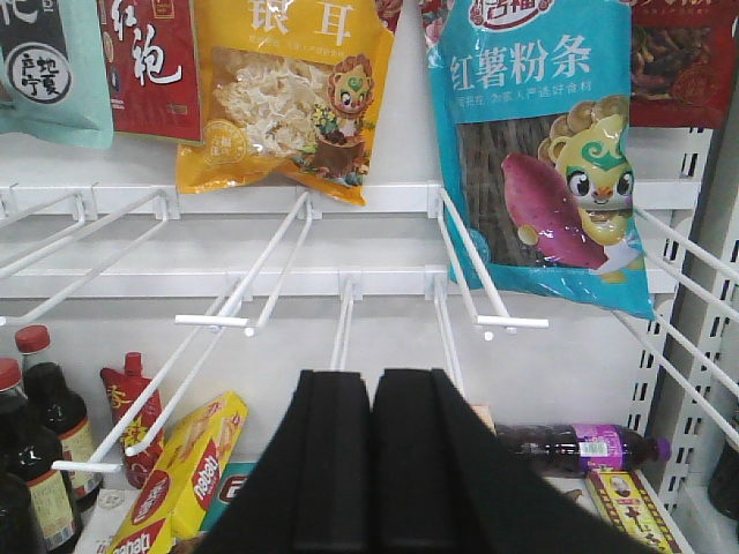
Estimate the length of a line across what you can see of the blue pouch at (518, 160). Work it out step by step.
Real size ≈ 16.9 cm
Edges: (441, 166), (622, 152)
Apparent size = √((622 - 441)² + (166 - 152)²) = 182 px
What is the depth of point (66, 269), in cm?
64.3
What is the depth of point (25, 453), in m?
0.561
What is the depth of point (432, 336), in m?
0.681
